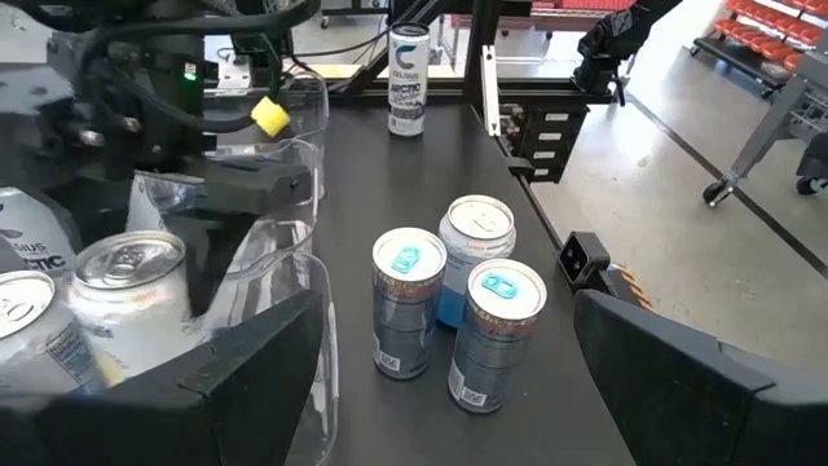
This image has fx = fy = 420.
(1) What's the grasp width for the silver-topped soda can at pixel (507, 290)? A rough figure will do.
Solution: I'd put it at 4cm.
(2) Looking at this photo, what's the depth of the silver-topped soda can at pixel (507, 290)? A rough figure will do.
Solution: 27cm from the camera.
